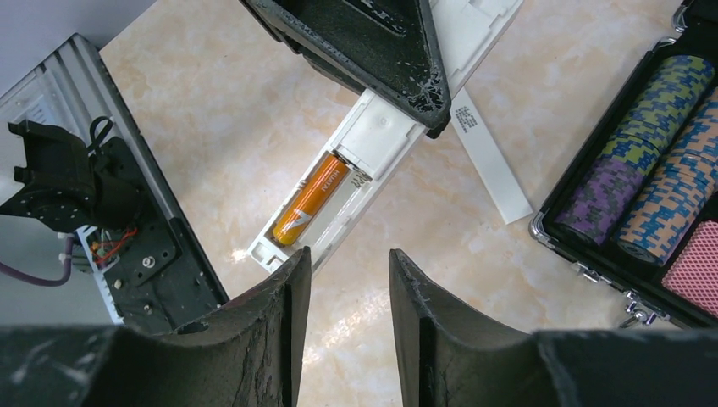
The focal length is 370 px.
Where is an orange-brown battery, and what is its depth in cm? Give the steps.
Position in the image: (310, 198)
Edge pixels: (277, 243), (340, 159)
Size in pixels = sqrt((340 - 277)^2 + (243 - 159)^2) = 105 px
Physical size: about 4.3 cm
Depth = focal length * physical size / size in pixels = 370 * 4.3 / 105 = 15.2 cm
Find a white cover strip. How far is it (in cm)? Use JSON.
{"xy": [492, 161], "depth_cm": 36.3}
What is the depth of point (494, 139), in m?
0.368
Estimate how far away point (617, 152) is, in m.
0.296
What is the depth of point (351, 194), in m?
0.152
